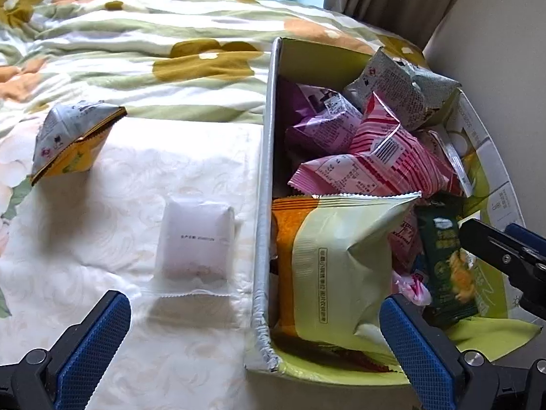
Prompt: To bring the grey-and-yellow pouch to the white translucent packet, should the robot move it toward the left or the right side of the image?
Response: right

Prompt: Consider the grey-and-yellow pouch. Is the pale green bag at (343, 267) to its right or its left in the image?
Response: right

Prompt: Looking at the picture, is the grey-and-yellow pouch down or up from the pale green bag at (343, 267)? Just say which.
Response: up

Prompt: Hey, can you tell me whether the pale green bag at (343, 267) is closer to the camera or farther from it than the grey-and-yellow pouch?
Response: closer

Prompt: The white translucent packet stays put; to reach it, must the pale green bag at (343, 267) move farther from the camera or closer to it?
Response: farther

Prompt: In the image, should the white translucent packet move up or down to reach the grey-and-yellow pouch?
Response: up

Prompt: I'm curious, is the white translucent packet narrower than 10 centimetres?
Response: yes

